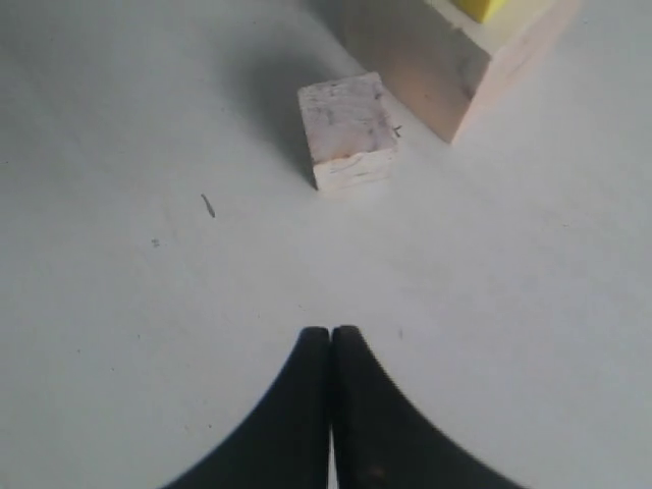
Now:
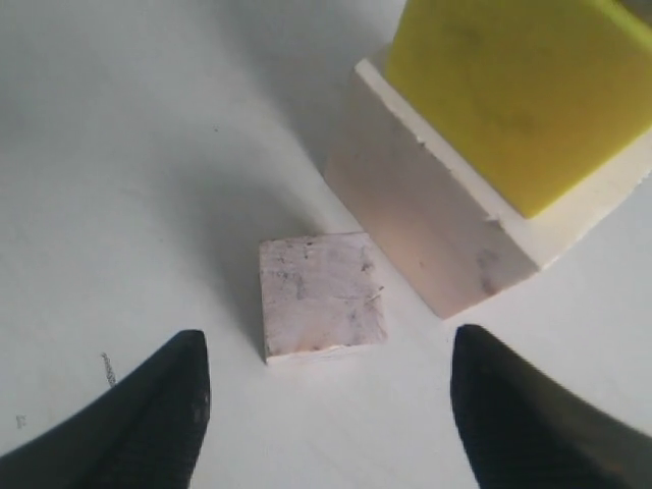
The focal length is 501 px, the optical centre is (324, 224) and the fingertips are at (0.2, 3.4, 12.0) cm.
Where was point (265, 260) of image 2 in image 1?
[303, 101]
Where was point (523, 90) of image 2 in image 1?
out of view
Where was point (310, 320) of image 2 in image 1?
[340, 138]
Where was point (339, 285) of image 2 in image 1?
[358, 111]
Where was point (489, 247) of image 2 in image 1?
[461, 54]
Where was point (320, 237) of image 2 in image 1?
[341, 80]
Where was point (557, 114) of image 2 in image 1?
out of view
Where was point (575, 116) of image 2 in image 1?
out of view
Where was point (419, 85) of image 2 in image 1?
out of view
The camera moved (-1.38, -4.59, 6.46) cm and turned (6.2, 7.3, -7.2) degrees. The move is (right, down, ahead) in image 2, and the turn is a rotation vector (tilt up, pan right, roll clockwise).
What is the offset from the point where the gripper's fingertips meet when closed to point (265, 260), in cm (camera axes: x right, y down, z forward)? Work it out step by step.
Same point in image 1: (303, 101)
Lens distortion: small
Corrected for the turn = (303, 101) rotated by (-6.2, -7.3, 7.2) degrees = (252, 150)
Shift in y = 150 - 260 = -110 px
Pixels from centre = 150 - 224 = -74 px
Depth = (focal length * move down - pixels from centre * move ahead) / shift = (501 * (-4.59) - (-74) * 6.46) / (-110) = (-2299.59 - (-478.04)) / (-110) = -1821.55 / (-110) = 16.6 cm
Right of the camera = (x - centre x) * depth / focal length = (265 - 324) * 16.6 / 501 = -2.0 cm
Down from the camera = (y - centre y) * depth / focal length = (260 - 224) * 16.6 / 501 = 1.2 cm
Offset = (right, down, depth) - fingertips = (-2.0, 1.2, 16.6) - (0.2, 3.4, 12.0) = (-2.2, -2.2, 4.6) cm
Between the fingers? no
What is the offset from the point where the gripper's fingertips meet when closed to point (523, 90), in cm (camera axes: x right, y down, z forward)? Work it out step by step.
Same point in image 1: out of view, so can't triangulate
Estimated depth: about 11.4 cm
Right of the camera = (x - centre x) * depth / focal length = (523 - 324) * 11.4 / 501 = 4.5 cm
Down from the camera = (y - centre y) * depth / focal length = (90 - 224) * 11.4 / 501 = -3.0 cm
Offset = (right, down, depth) - fingertips = (4.5, -3.0, 11.4) - (0.2, 3.4, 12.0) = (4.3, -6.4, -0.6) cm
Between the fingers? no
